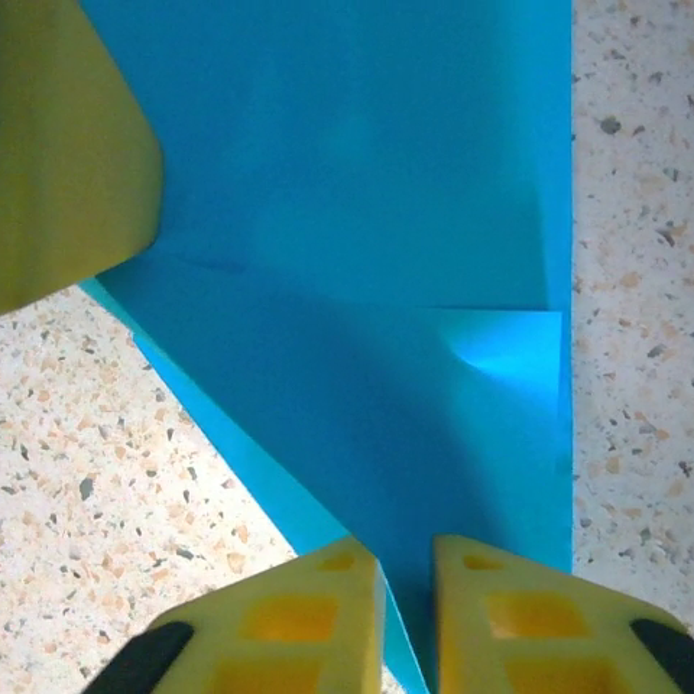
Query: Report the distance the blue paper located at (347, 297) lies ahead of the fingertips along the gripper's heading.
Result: 0.037 m along the approach axis.
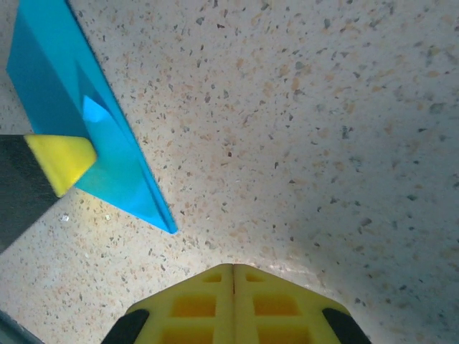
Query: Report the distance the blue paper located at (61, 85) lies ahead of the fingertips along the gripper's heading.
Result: 0.129 m along the approach axis.
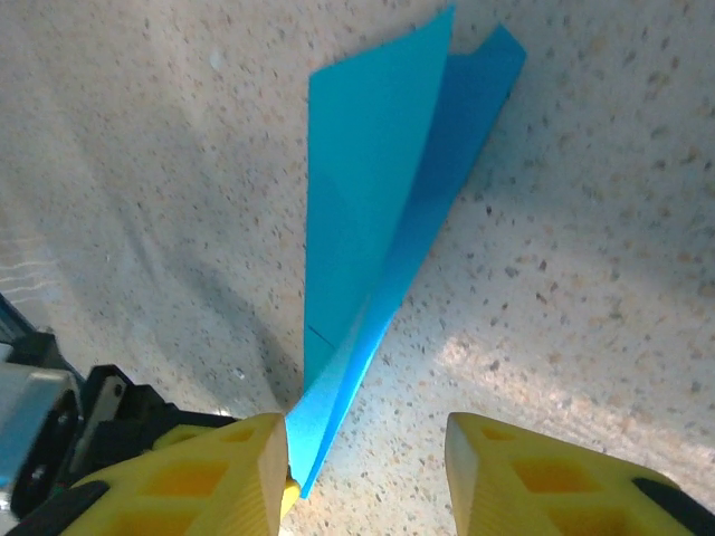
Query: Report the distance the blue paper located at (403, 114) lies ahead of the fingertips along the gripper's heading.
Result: 0.091 m along the approach axis.
